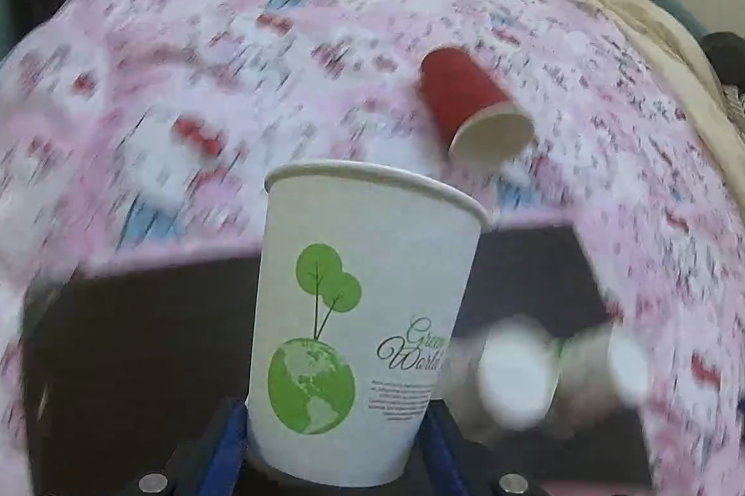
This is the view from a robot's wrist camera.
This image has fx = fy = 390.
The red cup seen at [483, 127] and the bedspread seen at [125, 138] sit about 30.3 cm from each other.
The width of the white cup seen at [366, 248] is 5.3 cm.
